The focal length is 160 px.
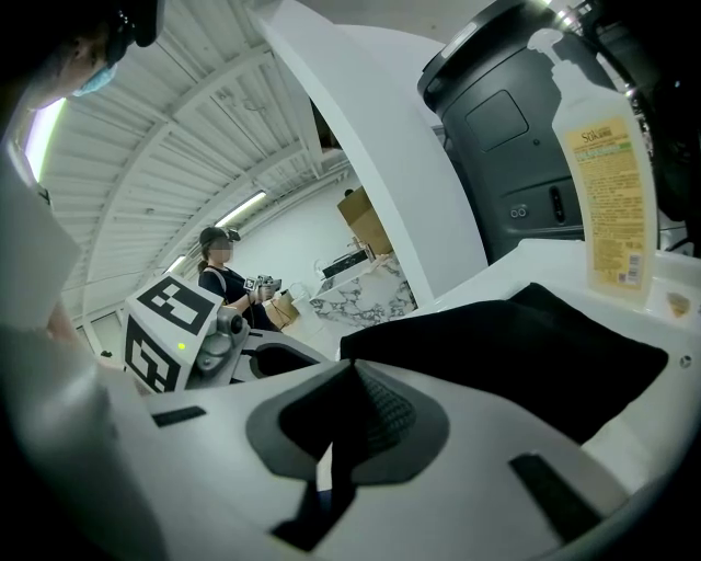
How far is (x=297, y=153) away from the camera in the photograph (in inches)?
92.80

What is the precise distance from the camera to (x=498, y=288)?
0.229 m

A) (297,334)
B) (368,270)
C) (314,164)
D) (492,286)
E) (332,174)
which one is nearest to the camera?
(492,286)

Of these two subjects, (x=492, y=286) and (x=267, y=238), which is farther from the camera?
(x=267, y=238)

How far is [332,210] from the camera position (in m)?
3.571

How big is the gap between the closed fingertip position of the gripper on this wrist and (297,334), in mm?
2751

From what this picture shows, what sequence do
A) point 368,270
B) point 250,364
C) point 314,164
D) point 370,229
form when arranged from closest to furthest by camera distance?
point 250,364
point 368,270
point 370,229
point 314,164

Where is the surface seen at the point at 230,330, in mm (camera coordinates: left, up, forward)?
(109, -43, 123)

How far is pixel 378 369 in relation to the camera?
0.094 metres

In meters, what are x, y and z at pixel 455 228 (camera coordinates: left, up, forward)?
(-0.309, 0.162, 0.449)

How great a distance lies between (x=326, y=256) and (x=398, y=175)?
3.421m

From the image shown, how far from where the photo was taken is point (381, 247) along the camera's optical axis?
167.8 cm

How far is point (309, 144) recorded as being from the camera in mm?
2172

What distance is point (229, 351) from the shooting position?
0.372ft

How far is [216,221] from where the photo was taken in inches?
105.50

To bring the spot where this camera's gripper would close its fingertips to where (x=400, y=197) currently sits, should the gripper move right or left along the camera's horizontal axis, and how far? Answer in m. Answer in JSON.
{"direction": "right", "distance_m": 0.137}

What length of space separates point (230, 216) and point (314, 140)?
2.140m

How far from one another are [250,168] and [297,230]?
1648 mm

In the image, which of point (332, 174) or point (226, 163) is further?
point (332, 174)

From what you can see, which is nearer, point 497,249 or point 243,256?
point 497,249

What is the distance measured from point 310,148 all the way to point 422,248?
2.970 m

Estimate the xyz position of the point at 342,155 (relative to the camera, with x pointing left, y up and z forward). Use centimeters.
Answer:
(24.5, 266.5, 299.7)

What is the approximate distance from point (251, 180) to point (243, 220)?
1.625 m

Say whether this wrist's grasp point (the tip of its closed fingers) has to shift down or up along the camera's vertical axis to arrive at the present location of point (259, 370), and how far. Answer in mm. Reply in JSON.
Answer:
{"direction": "down", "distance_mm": 26}

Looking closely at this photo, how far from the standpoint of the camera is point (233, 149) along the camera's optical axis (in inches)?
66.49

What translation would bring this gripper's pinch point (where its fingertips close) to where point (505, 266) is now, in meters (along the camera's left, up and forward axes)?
(-0.302, 0.081, 0.149)

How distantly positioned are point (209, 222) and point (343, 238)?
3066mm
